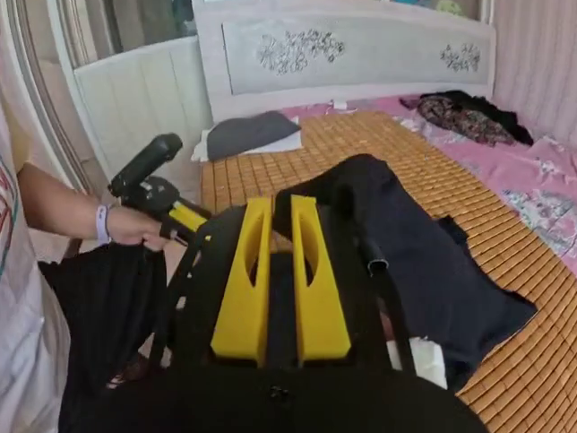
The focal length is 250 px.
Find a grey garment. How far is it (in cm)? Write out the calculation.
Location: (232, 136)
Endpoints: (207, 145), (289, 120)
Apparent size = √((289 - 207)² + (145 - 120)²) = 86 px
True size ≈ 33.3 cm
Distance from the camera = focal length × true size / apparent size = 250 × 33.3 / 86 = 96.8 cm
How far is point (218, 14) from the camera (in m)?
0.935
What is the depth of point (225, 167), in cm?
84.0
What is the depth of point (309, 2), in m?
0.964
